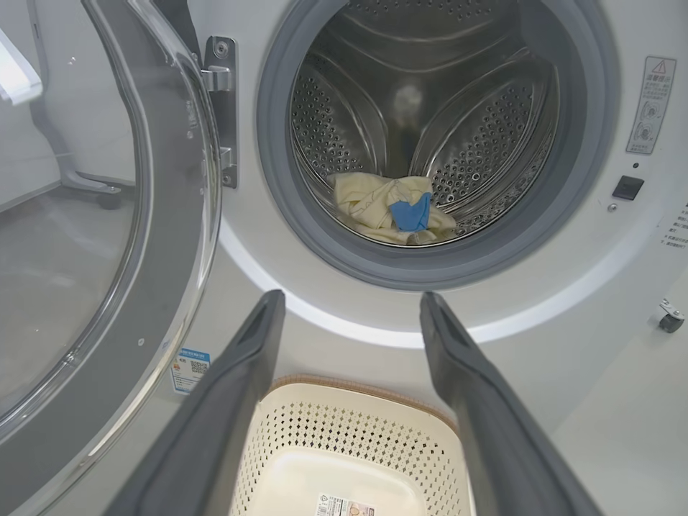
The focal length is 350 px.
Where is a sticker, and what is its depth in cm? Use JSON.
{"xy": [659, 65], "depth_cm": 27.3}
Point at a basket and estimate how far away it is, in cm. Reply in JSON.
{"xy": [353, 454], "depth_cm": 52.3}
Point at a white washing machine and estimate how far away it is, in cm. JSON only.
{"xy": [126, 137], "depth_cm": 21.9}
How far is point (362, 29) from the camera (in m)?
0.561
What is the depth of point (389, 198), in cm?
50.2
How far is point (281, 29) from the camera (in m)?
0.295
